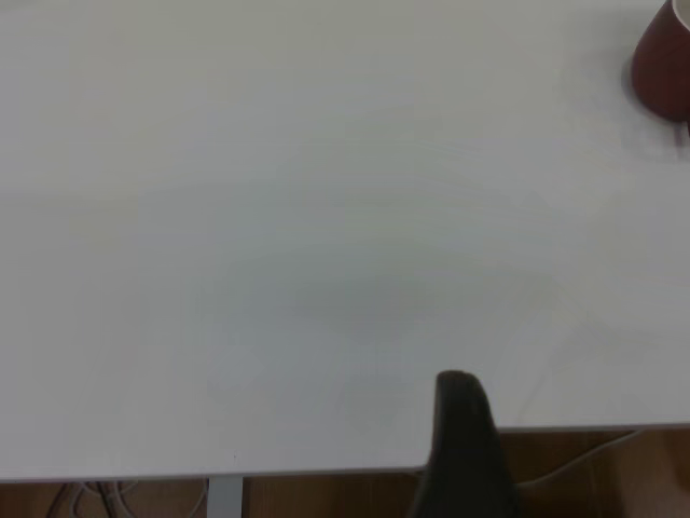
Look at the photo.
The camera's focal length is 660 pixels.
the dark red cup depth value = 0.531 m.
